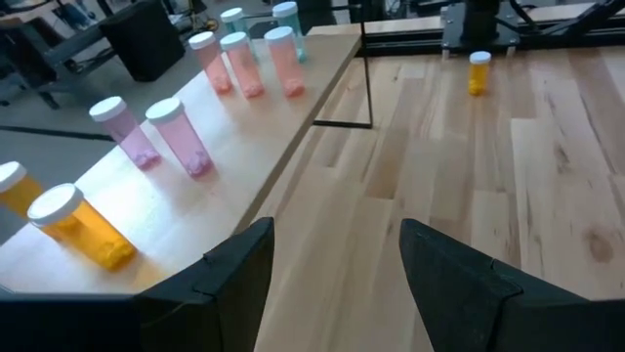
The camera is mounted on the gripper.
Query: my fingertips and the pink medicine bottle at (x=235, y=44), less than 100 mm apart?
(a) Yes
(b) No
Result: (b) No
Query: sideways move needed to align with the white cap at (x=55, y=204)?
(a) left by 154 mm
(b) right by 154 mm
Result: (a) left by 154 mm
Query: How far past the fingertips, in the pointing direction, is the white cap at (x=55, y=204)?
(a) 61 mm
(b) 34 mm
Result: (a) 61 mm
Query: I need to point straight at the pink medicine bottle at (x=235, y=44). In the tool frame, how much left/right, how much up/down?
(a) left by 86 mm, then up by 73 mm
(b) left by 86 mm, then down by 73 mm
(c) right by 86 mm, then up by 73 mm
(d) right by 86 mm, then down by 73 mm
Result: (a) left by 86 mm, then up by 73 mm
